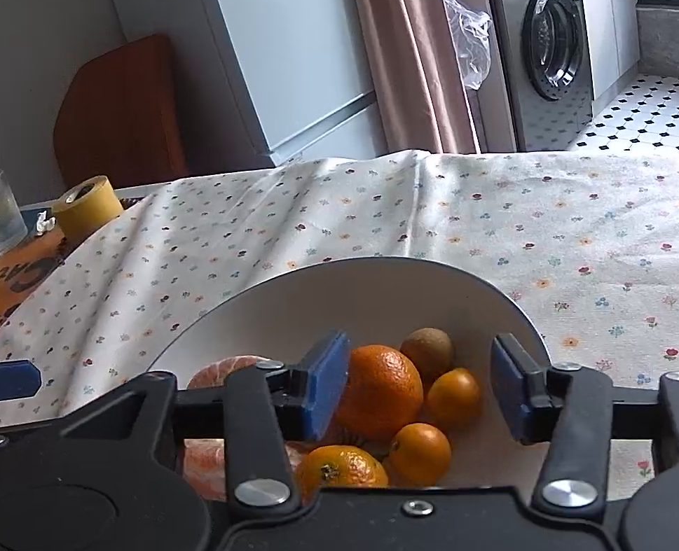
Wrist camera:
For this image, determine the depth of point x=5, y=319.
approximately 474 mm
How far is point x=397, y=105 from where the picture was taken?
approximately 1210 mm
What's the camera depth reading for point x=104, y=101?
approximately 1126 mm
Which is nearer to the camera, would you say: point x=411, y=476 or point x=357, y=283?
point x=411, y=476
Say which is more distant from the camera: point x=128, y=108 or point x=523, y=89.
point x=523, y=89
